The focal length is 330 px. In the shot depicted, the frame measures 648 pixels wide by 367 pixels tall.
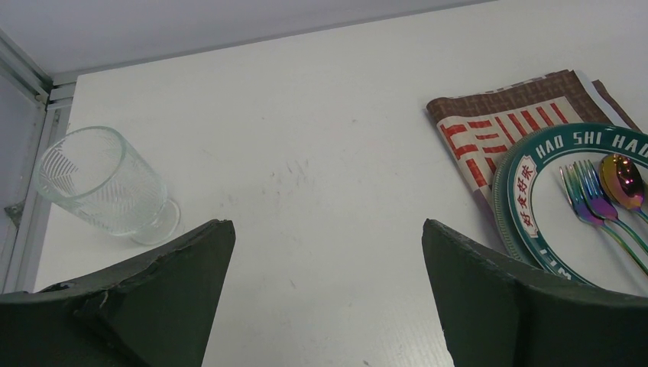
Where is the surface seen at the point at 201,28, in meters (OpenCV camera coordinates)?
(-0.182, -0.227, 0.473)

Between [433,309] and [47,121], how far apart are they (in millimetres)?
543

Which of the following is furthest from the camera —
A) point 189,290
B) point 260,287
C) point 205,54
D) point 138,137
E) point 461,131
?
point 205,54

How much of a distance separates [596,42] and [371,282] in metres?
0.45

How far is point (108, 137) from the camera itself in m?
0.27

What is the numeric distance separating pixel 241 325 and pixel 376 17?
18.12 inches

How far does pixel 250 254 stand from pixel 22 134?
15.30 inches

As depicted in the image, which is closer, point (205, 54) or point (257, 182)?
point (257, 182)

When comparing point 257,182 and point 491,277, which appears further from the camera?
point 257,182

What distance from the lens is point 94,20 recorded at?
0.43 metres

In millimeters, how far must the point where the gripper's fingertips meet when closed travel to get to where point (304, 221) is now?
189

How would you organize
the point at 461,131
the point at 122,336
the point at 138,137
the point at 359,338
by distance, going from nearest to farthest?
the point at 122,336 < the point at 359,338 < the point at 461,131 < the point at 138,137

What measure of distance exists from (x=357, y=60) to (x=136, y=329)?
43.2 centimetres

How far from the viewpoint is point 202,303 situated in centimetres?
11.6

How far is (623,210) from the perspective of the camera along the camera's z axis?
1.000 ft

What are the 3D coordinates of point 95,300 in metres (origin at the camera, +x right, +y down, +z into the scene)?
(-0.046, 0.022, 0.064)

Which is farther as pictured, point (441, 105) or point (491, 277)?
point (441, 105)

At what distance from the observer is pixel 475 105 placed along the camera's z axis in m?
0.39

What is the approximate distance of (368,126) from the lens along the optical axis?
39.2cm

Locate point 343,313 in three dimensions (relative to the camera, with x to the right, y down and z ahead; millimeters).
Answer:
(13, 112, 291)

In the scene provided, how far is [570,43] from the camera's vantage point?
1.447ft

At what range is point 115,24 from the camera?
0.44 meters

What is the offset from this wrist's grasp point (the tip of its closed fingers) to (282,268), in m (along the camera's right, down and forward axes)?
(-0.042, 0.059, 0.165)

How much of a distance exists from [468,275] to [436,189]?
10.09 inches

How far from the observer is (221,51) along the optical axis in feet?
1.55

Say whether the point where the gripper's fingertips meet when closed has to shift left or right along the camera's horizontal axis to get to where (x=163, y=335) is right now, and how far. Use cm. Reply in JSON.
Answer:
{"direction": "left", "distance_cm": 4.4}

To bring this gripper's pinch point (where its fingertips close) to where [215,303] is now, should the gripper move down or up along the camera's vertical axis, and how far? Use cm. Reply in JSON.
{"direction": "down", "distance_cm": 2.8}
